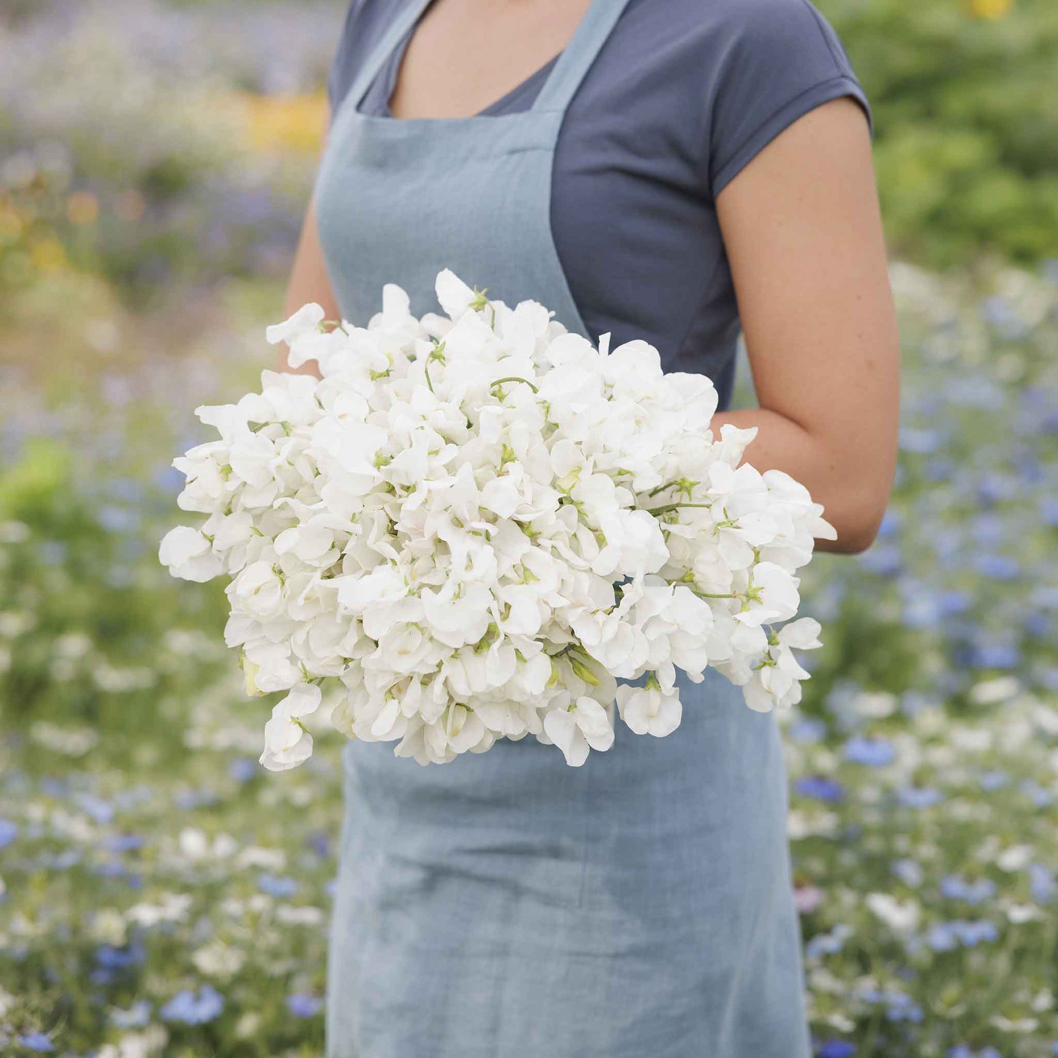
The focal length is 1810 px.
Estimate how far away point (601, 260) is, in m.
1.32
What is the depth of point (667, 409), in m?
1.10
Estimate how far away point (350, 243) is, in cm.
143.5
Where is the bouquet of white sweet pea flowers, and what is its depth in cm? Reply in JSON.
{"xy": [488, 533], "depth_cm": 104.8}
